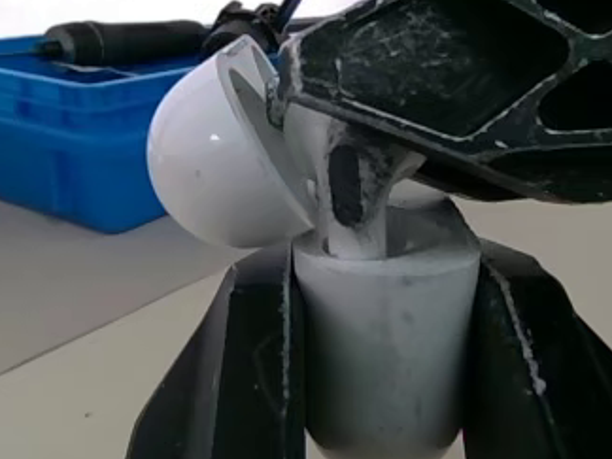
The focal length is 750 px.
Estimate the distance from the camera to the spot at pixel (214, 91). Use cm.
6.9 cm.
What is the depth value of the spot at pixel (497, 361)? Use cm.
7.0 cm.
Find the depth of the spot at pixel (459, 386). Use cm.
7.8 cm.
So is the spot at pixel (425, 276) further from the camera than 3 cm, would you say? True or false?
True.
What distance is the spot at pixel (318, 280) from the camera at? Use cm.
7.4 cm.
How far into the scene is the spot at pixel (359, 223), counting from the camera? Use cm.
7.2 cm.
